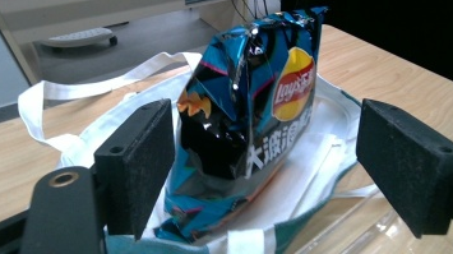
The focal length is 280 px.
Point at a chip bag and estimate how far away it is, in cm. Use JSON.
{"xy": [248, 97], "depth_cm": 17.5}
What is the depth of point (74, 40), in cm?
158.8
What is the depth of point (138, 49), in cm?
173.6
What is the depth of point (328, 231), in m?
0.282
